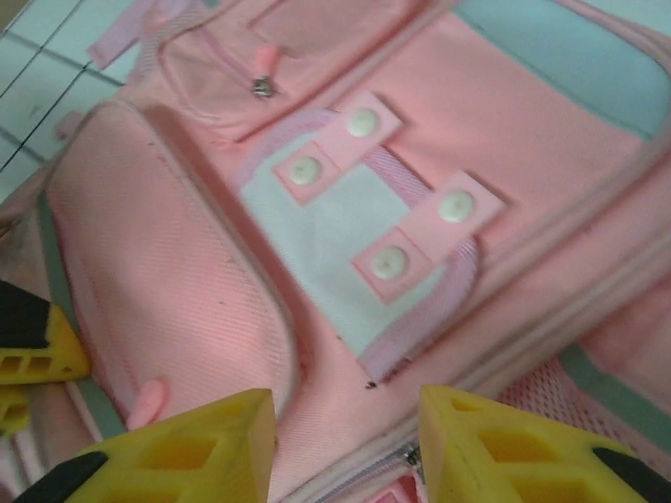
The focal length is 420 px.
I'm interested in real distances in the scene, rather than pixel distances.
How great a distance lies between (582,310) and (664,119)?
8.3 centimetres

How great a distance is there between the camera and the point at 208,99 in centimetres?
23.5

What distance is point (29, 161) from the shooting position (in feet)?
1.288

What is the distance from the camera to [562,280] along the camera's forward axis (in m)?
0.138

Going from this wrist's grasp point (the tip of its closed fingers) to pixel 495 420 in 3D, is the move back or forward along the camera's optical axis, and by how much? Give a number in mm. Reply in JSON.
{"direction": "back", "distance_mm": 22}

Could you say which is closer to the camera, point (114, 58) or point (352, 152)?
point (352, 152)

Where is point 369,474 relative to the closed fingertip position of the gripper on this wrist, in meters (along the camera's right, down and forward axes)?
(0.009, 0.038, 0.044)

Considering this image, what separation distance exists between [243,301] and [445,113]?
12.3 cm

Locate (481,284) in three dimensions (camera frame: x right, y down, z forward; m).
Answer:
(0.052, 0.010, 0.145)

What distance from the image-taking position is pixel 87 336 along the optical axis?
228 millimetres

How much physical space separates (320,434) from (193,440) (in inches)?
3.15

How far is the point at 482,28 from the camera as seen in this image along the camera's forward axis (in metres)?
0.200

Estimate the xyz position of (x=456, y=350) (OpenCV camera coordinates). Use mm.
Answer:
(42, 32, 141)

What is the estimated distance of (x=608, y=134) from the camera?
0.520ft

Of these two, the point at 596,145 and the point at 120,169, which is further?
the point at 120,169

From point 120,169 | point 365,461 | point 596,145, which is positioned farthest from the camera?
point 120,169

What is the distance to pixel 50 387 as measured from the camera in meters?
0.213

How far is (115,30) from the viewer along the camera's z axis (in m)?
0.427

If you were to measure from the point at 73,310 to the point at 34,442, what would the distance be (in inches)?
2.80

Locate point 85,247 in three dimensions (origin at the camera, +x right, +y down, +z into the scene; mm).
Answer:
(-147, -5, 241)

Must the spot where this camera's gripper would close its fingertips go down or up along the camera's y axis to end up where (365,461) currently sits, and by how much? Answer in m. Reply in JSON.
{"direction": "down", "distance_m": 0.033}

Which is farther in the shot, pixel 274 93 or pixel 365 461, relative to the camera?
pixel 274 93

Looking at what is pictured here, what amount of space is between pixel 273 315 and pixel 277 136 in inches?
3.40

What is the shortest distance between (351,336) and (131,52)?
39.8 centimetres

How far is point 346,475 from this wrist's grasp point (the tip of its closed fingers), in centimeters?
5.7

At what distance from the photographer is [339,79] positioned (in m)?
0.215

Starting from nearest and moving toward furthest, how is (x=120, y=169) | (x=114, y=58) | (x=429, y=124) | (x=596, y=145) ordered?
(x=596, y=145) → (x=429, y=124) → (x=120, y=169) → (x=114, y=58)
